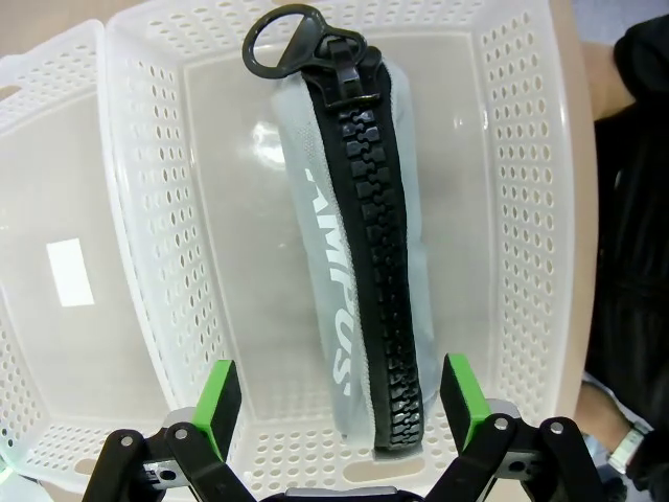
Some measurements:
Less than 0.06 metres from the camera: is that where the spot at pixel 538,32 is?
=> no
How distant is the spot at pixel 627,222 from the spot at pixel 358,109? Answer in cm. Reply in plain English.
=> As the crow flies, the spot at pixel 358,109 to the spot at pixel 627,222 is 29.6 centimetres.
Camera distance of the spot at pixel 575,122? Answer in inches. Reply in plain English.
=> Looking through the camera, the spot at pixel 575,122 is about 8.6 inches away.
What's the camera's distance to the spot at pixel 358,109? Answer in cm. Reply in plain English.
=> The depth of the spot at pixel 358,109 is 13.5 centimetres.
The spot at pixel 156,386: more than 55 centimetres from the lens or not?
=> no
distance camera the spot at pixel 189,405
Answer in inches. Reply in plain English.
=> The estimated depth of the spot at pixel 189,405 from the camera is 7.4 inches.
